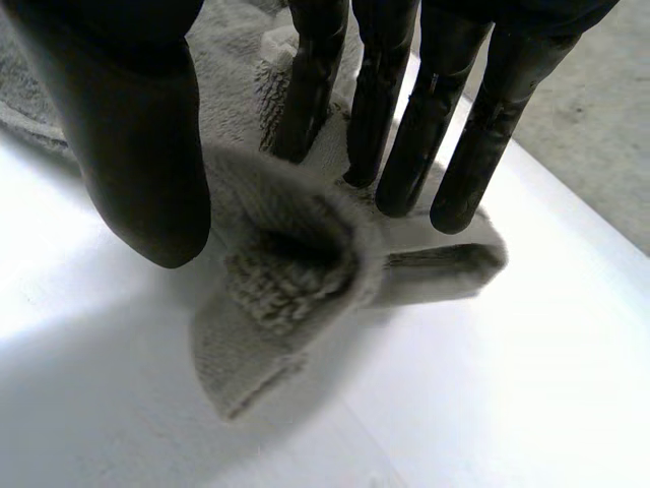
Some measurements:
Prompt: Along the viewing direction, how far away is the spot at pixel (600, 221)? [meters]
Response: That's 0.50 meters.

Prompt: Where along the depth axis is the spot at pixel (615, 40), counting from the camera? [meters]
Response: Roughly 0.48 meters.

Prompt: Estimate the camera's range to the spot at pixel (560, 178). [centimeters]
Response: Roughly 55 centimeters.

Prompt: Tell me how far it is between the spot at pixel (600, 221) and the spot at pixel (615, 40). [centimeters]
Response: Approximately 22 centimeters.

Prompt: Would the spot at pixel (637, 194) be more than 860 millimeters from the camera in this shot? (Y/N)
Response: N

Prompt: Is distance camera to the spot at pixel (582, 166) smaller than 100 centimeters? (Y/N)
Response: Y

